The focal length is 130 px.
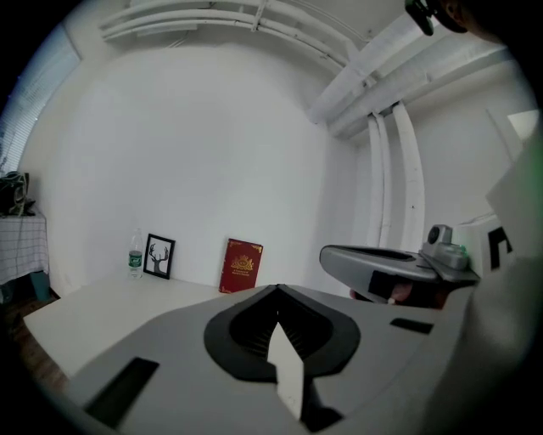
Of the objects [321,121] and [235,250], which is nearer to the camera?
[235,250]

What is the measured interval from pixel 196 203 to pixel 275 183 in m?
0.432

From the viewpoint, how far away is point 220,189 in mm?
616

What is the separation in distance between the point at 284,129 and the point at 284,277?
92.7cm

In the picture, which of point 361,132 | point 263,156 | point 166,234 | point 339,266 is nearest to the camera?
point 339,266

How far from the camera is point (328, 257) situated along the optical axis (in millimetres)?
109

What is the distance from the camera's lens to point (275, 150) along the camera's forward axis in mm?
715

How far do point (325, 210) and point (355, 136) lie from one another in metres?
0.708

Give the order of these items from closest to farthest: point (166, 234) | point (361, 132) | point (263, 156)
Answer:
1. point (166, 234)
2. point (263, 156)
3. point (361, 132)

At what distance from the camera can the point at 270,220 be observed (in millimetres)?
690

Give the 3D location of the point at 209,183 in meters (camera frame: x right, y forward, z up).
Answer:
(-0.327, 0.599, 0.177)

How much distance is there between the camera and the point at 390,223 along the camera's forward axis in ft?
1.540

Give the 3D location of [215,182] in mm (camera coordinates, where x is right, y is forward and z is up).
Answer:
(-299, 609, 186)

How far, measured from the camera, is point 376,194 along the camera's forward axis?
1.809ft

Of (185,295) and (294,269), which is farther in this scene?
(294,269)

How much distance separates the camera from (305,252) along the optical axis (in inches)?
29.45

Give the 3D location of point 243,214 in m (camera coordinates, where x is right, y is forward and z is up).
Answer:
(-0.153, 0.649, 0.021)

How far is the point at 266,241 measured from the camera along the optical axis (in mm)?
681

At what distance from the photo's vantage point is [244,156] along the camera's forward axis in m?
0.659

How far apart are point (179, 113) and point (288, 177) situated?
0.790 meters

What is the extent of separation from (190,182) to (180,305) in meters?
0.555

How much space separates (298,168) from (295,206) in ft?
0.798
